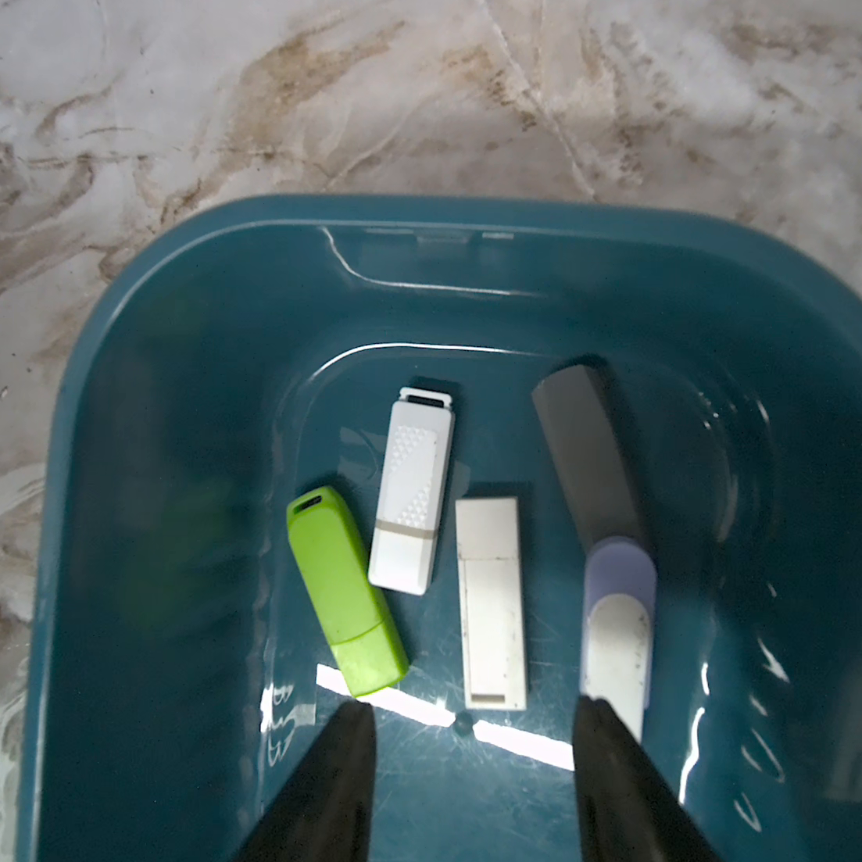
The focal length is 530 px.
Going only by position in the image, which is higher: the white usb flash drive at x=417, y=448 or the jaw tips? the white usb flash drive at x=417, y=448
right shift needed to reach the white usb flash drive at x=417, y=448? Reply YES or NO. NO
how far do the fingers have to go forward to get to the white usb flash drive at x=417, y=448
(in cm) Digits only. 7.0
